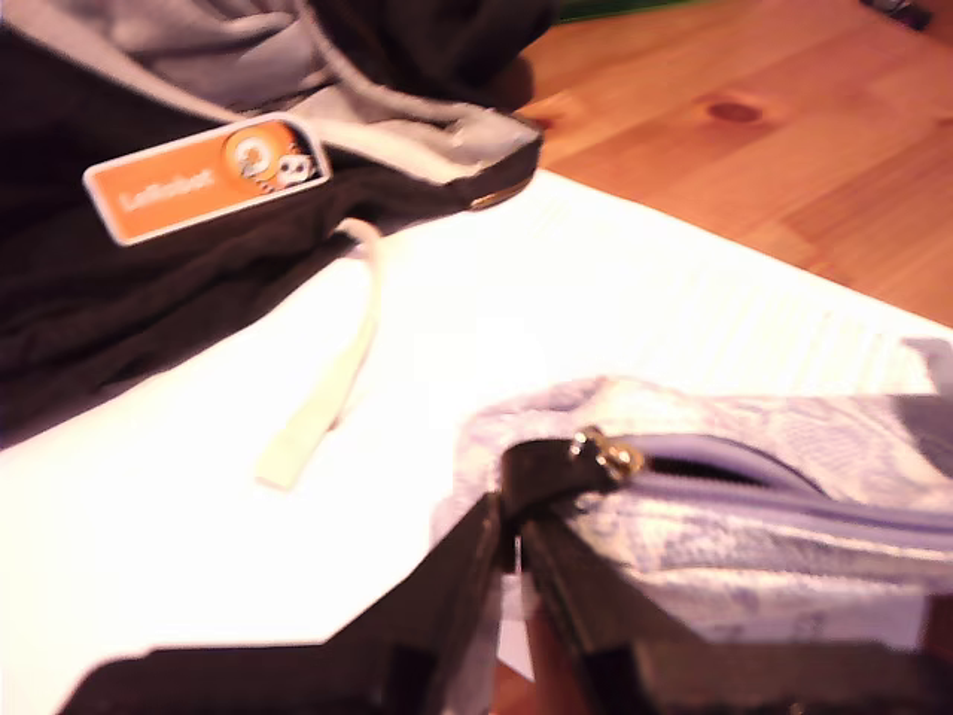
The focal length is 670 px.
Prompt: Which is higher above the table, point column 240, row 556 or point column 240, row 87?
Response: point column 240, row 87

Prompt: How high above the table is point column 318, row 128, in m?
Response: 0.019m

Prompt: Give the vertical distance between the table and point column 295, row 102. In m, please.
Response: 0.016m

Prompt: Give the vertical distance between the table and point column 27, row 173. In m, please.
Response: 0.029m

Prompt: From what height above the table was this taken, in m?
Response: 0.217m

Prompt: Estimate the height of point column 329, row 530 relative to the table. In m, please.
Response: 0.000m

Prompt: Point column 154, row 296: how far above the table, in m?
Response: 0.020m

